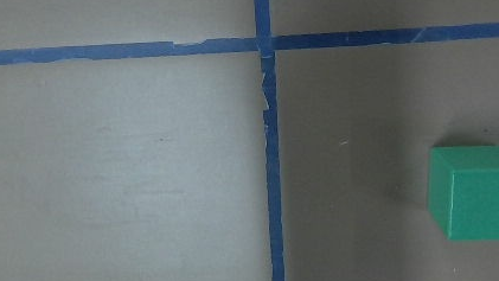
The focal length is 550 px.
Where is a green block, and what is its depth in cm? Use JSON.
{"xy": [475, 184], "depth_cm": 34.7}
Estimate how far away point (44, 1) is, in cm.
37.0
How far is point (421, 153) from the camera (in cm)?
39.4
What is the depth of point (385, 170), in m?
0.398
